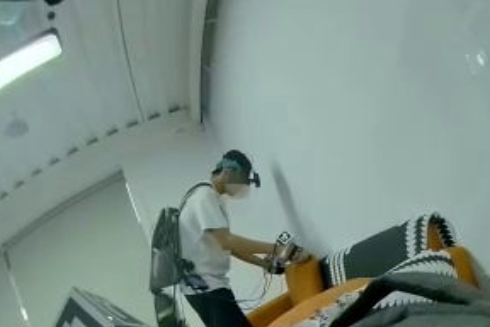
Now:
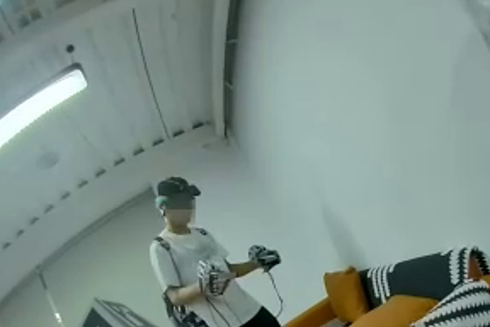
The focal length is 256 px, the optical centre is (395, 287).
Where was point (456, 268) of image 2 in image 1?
[413, 238]
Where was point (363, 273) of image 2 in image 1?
[321, 260]
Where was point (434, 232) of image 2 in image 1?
[392, 201]
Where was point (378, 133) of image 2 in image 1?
[335, 93]
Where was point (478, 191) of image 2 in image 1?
[438, 141]
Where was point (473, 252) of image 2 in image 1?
[433, 220]
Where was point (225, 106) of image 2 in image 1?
[201, 89]
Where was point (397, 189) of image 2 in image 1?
[353, 155]
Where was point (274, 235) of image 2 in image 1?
[243, 227]
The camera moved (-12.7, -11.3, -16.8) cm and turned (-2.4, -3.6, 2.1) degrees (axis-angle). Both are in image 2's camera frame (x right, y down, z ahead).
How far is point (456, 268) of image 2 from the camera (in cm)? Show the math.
In image 1: (413, 238)
Lens distortion: small
Without the rotation = (413, 238) rotated by (2.4, 3.6, -2.1) degrees = (427, 226)
Shift in y = 226 - 268 = -42 px
Pixels from centre = 226 - 287 = -61 px
Depth = (focal length · move down - pixels from centre · move ahead) / shift = (256 · (-11.3) - (-61) · (-16.8)) / (-42) = (-2892.8 - 1024.8) / (-42) = -3917.6 / (-42) = 93.3 cm
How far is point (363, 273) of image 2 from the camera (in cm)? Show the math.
In image 1: (321, 260)
Lens distortion: small
Without the rotation = (321, 260) rotated by (2.4, 3.6, -2.1) degrees = (337, 252)
Shift in x = 337 - 363 = -26 px
Pixels from centre = 337 - 395 = -58 px
Depth = (focal length · move right - pixels from centre · move ahead) / shift = (256 · (-12.7) - (-58) · (-16.8)) / (-26) = (-3251.2 - 974.4) / (-26) = -4225.6 / (-26) = 162.5 cm
